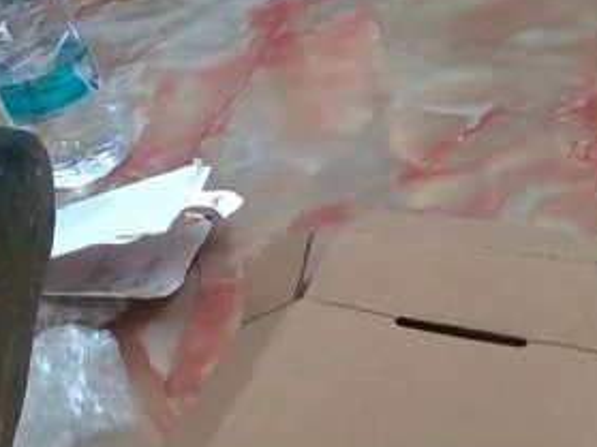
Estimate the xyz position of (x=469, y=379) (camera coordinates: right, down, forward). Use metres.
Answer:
(0.046, 0.042, 0.240)

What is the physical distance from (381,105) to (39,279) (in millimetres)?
335

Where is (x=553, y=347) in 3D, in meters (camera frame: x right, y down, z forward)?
(0.069, 0.034, 0.244)

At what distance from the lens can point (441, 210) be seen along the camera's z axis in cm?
32.7

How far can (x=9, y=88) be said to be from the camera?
40.2 cm

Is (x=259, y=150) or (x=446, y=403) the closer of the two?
(x=446, y=403)

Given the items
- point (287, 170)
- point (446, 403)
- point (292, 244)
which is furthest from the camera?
point (287, 170)

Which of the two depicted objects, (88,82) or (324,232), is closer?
(324,232)

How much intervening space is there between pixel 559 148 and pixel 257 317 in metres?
0.14

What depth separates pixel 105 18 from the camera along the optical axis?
676 millimetres

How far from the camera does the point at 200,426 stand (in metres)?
0.25

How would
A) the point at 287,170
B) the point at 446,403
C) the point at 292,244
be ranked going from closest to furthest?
the point at 446,403 → the point at 292,244 → the point at 287,170

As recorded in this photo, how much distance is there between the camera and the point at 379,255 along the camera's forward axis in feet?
0.95

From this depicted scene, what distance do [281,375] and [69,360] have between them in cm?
8.2

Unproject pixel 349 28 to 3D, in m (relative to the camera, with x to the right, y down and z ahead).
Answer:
(0.029, -0.114, 0.511)

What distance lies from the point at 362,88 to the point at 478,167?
110 millimetres

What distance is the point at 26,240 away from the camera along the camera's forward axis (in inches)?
3.40

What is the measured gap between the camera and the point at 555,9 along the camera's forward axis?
0.45 meters

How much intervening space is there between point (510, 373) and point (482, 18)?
279mm

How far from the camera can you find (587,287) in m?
0.26

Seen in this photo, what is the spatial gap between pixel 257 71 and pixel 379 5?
0.09m

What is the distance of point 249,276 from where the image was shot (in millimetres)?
325

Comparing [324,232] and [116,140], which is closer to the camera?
[324,232]
